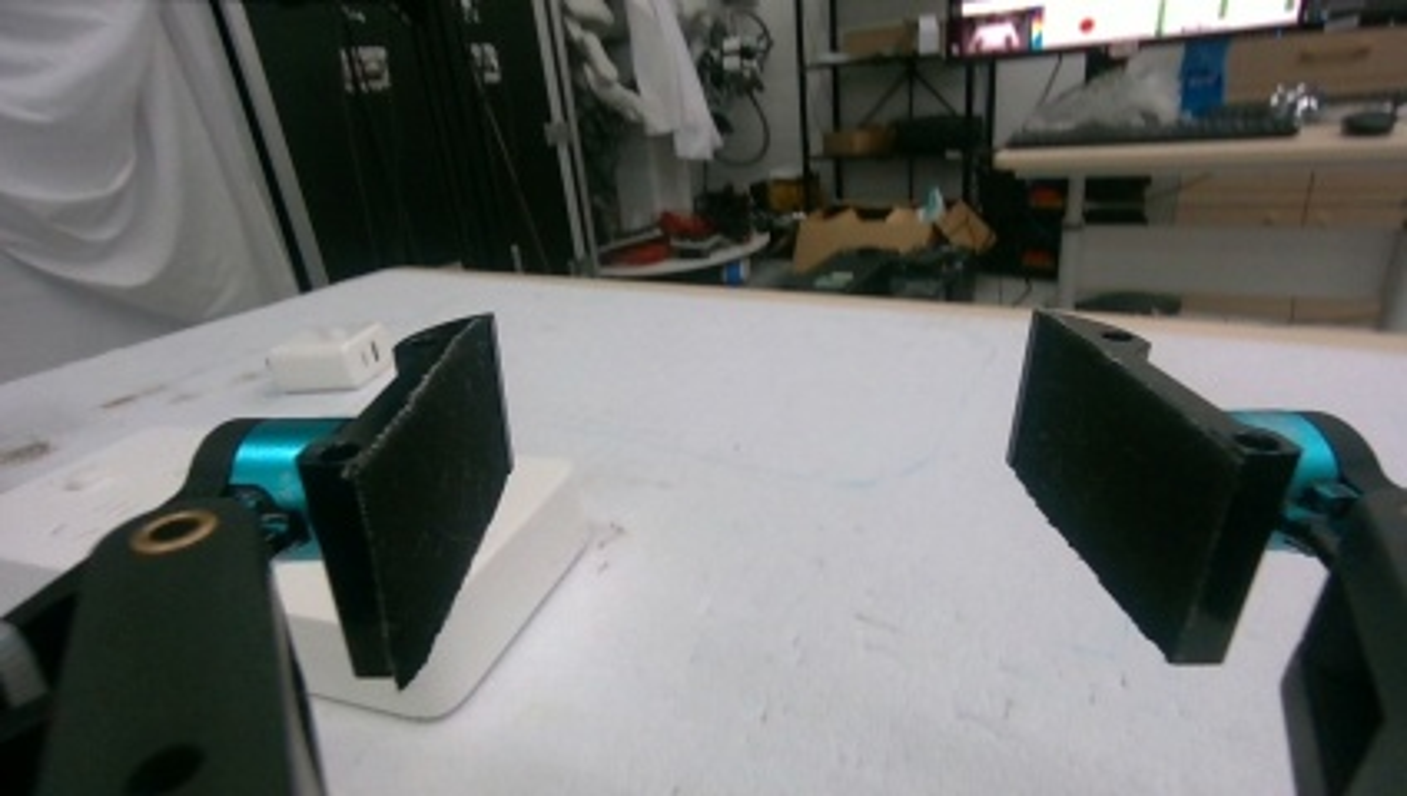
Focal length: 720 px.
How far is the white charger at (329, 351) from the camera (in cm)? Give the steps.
Real size ≈ 3.5 cm
Edge pixels: (327, 330), (333, 390)
Size in pixels = √((333 − 327)² + (390 − 330)²) = 60 px
Depth = focal length × real size ÷ size in pixels = 720 × 3.5 ÷ 60 = 42.0 cm
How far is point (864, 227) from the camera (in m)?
2.426
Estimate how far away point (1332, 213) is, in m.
1.614
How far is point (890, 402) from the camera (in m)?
0.324
